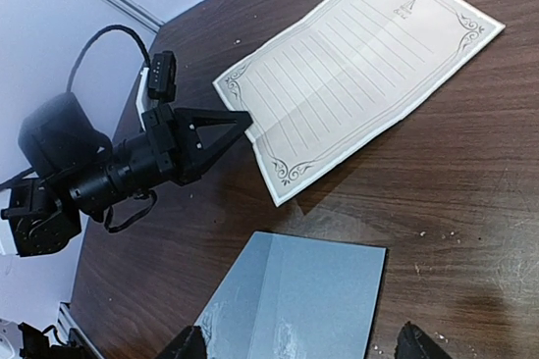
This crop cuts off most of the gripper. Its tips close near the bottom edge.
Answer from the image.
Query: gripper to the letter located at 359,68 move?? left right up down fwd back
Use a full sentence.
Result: The three-part move needed to put the fingertips on the letter located at 359,68 is 6.0 centimeters right, 5.2 centimeters up and 26.1 centimeters forward.
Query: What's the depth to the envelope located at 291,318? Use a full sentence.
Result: Relative to the camera, the envelope located at 291,318 sits at a depth of 26.0 centimeters.
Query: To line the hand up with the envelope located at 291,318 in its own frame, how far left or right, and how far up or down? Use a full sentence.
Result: In the gripper's frame, pointing the fingers straight at the envelope located at 291,318 calls for a shift of 0.6 centimeters left and 13.2 centimeters down.
